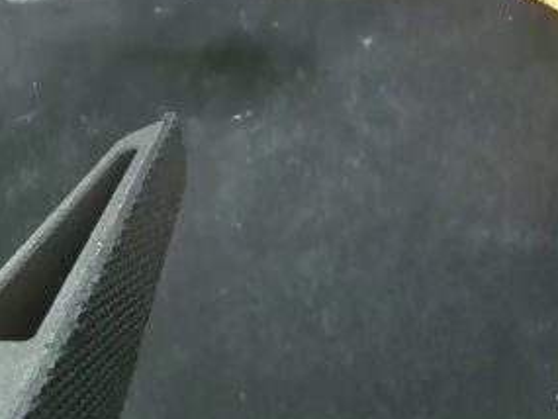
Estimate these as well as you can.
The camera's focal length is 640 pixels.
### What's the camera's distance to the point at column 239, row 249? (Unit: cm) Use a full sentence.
The distance between the lens and the point at column 239, row 249 is 28.4 centimeters.

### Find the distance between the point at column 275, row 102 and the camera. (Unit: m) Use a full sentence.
In camera coordinates, the point at column 275, row 102 has a depth of 0.316 meters.

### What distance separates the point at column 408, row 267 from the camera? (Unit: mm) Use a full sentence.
In this image, the depth of the point at column 408, row 267 is roughly 257 millimeters.

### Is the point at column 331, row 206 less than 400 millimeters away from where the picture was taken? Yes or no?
yes

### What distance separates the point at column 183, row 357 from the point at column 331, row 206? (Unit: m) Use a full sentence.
The point at column 183, row 357 and the point at column 331, row 206 sit about 0.087 meters from each other.

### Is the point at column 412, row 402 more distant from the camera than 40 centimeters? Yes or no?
no

